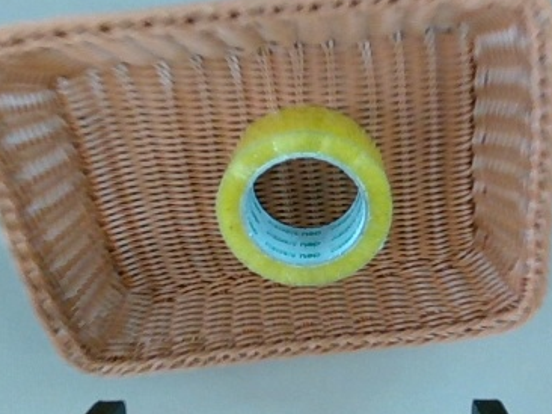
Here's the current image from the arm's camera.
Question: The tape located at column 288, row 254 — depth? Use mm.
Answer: 395 mm.

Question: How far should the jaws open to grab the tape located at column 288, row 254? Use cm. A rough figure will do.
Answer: 11 cm.

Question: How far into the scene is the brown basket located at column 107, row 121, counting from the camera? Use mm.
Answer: 391 mm.

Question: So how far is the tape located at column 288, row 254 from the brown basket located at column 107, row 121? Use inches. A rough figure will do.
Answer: 6 in.

